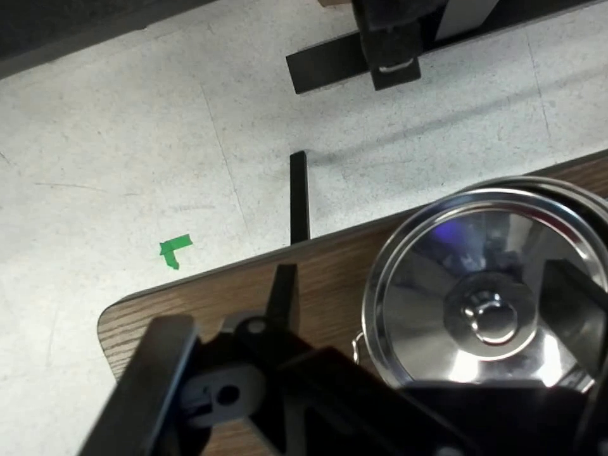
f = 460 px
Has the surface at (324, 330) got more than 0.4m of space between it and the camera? no
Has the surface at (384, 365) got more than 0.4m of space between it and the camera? no
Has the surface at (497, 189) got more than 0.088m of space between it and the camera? yes
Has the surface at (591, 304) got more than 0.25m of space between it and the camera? no
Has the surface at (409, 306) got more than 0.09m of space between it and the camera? yes
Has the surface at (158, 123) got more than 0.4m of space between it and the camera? yes
